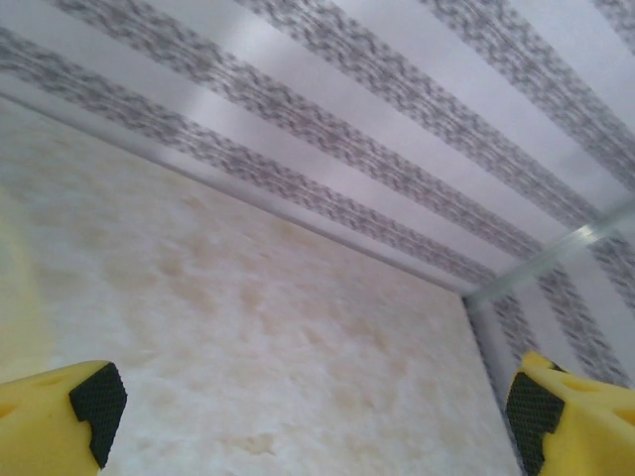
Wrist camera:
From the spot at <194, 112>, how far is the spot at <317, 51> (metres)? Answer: 0.216 m
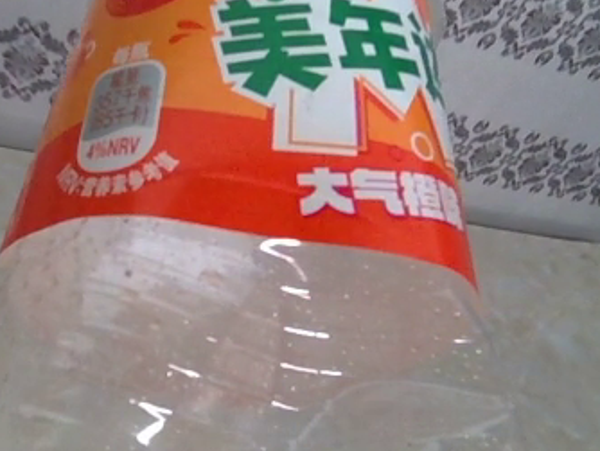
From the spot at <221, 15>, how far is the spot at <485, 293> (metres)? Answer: 0.628 m
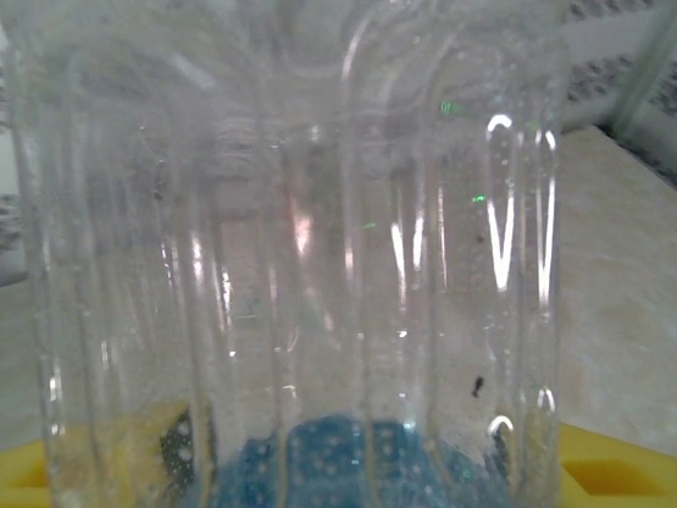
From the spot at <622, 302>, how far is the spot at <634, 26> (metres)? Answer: 0.399 m
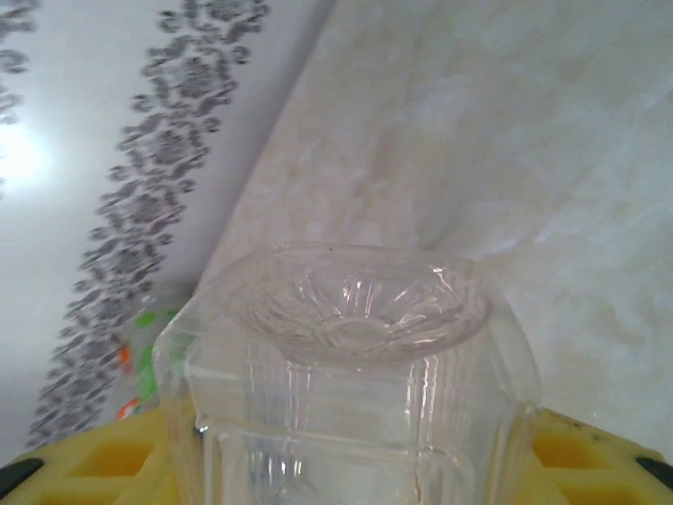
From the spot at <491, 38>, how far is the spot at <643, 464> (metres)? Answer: 0.228 m
